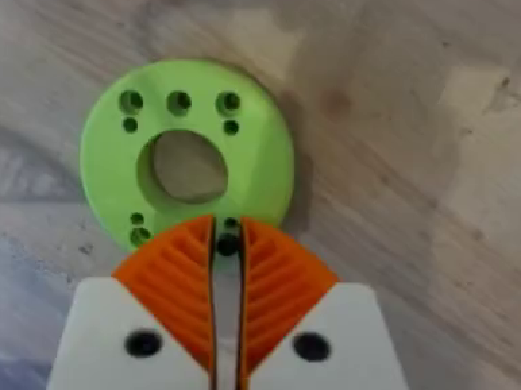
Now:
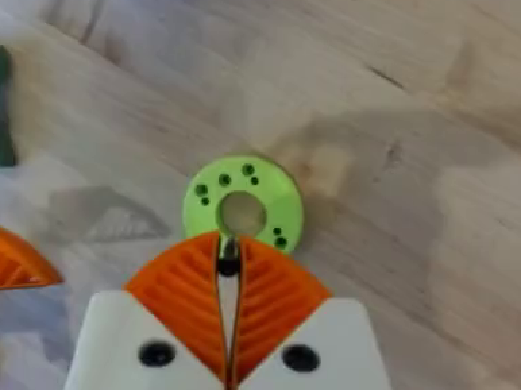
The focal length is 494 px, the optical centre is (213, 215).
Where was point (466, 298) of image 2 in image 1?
out of view
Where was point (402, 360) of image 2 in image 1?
out of view
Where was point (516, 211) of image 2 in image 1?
out of view
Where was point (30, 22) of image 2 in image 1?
out of view
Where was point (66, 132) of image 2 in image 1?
out of view
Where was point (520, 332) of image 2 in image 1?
out of view
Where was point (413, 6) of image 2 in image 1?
out of view
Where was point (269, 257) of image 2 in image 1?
on the gripper
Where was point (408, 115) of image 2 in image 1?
out of view
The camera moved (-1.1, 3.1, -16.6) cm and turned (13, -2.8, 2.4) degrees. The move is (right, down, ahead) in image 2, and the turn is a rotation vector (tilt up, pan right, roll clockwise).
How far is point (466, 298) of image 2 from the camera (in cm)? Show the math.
Same point in image 1: out of view, so can't triangulate
Estimated depth ≈ 35.6 cm
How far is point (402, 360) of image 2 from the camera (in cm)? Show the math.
Same point in image 1: out of view, so can't triangulate
Estimated depth ≈ 37.2 cm
